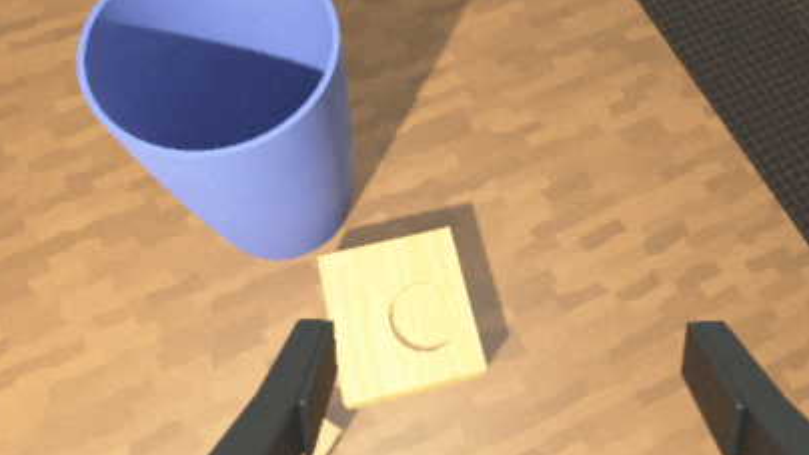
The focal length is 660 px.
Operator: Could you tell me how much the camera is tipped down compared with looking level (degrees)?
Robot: 71°
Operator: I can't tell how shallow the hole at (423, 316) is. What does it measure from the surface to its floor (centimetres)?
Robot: 0.6 centimeters
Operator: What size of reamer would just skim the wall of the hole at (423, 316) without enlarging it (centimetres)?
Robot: 4.7 centimeters
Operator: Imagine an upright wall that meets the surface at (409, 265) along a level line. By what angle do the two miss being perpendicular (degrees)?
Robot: 0°
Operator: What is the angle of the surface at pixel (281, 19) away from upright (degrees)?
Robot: 1°
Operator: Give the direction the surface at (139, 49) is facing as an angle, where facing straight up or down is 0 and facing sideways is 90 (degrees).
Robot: 89°
